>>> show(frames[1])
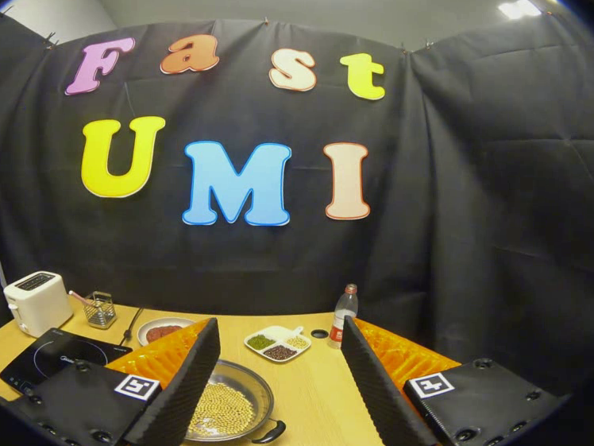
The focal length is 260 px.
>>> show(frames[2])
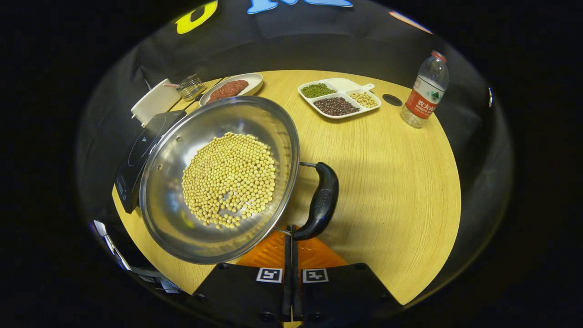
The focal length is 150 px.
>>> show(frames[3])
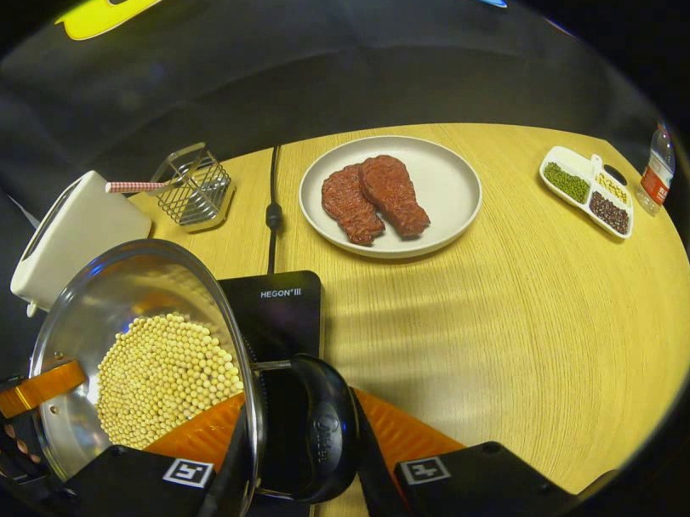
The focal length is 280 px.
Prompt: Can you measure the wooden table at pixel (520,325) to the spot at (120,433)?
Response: Somewhere around 14.3 inches.

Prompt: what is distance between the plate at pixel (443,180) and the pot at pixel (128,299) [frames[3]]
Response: approx 14.4 inches

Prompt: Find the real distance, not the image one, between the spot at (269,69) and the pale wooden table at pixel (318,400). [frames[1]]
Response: Somewhere around 44.3 inches.

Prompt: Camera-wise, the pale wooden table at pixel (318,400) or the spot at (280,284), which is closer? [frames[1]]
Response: That would be the pale wooden table at pixel (318,400).

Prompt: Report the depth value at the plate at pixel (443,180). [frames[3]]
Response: It's roughly 12.1 inches from the lens.

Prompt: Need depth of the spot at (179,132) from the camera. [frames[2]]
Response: The camera is 8.0 inches from the spot at (179,132).

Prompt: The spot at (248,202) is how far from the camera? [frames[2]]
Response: Somewhere near 6.8 inches.

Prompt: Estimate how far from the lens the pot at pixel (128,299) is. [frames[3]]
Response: 7.0 inches or so.

